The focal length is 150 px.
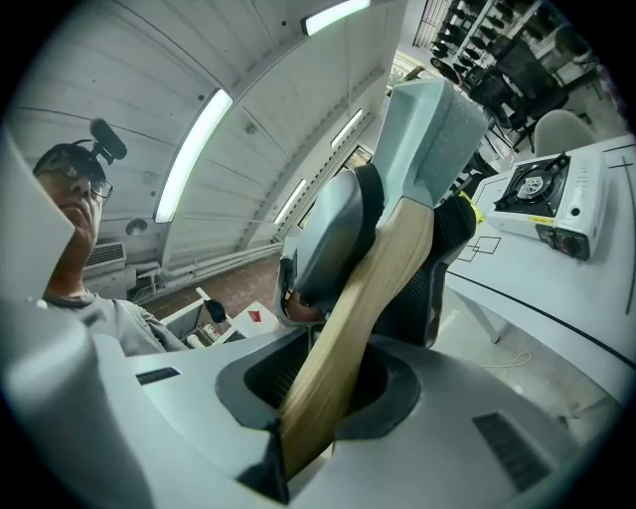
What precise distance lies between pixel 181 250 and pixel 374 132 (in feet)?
18.66

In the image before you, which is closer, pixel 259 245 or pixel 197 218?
pixel 197 218

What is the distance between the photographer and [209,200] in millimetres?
1715

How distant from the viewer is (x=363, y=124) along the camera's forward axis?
375.8 centimetres

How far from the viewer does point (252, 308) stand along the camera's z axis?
1.64 metres

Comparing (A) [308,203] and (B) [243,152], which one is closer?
(B) [243,152]

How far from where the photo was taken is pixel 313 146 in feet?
8.53

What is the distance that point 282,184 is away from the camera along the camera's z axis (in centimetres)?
284.9

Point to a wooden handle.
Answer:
(343, 358)

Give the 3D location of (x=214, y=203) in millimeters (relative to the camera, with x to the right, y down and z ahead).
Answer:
(-1501, -737, 1831)

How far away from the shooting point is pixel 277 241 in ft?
15.61

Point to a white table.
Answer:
[566,299]

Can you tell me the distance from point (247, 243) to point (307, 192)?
7.939 ft

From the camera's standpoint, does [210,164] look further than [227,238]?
No

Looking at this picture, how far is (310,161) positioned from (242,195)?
192.1 cm

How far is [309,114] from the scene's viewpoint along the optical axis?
2028 mm

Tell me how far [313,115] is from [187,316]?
3.45 m

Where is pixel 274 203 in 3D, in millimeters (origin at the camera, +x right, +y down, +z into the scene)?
(-941, -1091, 3014)

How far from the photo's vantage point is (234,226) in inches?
103.66
